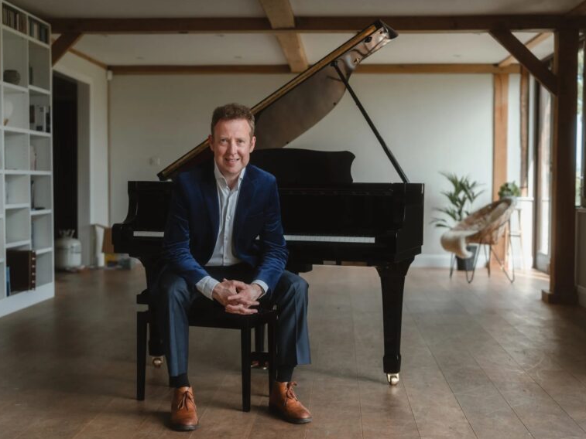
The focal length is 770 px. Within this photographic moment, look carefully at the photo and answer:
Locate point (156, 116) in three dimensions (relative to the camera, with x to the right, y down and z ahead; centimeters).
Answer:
(-167, -127, 948)

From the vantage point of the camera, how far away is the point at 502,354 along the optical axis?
14.1 ft

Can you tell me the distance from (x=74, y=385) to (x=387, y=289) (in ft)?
4.93

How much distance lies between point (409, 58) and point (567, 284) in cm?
354

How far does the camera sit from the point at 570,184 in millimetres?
6251

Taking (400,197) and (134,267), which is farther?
(134,267)

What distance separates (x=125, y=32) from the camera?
6.55m

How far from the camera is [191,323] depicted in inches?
121

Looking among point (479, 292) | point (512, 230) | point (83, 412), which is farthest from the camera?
point (512, 230)

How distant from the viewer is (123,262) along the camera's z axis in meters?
8.63

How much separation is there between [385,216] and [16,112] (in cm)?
355

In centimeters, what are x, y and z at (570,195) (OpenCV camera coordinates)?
(225, -20, 626)

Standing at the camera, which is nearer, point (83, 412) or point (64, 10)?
point (83, 412)

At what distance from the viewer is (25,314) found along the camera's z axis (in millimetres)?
5549

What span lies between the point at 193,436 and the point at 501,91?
727cm

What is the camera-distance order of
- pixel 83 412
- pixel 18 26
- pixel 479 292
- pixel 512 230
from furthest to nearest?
1. pixel 512 230
2. pixel 479 292
3. pixel 18 26
4. pixel 83 412

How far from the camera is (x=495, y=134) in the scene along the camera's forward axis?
917cm

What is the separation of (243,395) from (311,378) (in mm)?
679

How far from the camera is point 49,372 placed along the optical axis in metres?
3.81

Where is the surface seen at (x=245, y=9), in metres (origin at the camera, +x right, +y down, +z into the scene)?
(-0.39, -1.69, 6.20)

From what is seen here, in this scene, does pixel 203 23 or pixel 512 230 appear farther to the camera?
pixel 512 230

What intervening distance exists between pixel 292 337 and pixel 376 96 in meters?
6.58

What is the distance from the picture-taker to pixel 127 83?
9445 mm
